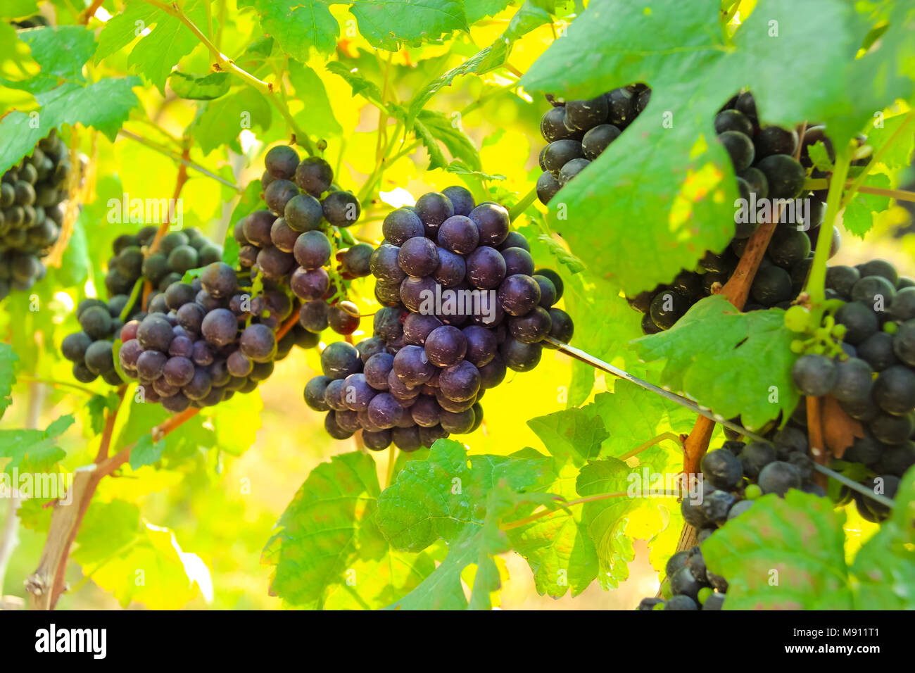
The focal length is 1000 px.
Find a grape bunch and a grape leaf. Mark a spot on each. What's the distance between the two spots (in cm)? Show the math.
Grape bunch: pixel (438, 326), depth ~ 49.5 cm
Grape leaf: pixel (457, 518), depth ~ 49.7 cm
Difference across the image ~ 9.6 cm
Depth difference = 49.7 - 49.5 = 0.2 cm
Total distance = sqrt(difference across the image**2 + depth difference**2) = sqrt(9.6**2 + 0.2**2) = 9.6 cm
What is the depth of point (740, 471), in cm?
42.2
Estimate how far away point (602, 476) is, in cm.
50.3
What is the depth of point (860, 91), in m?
0.363
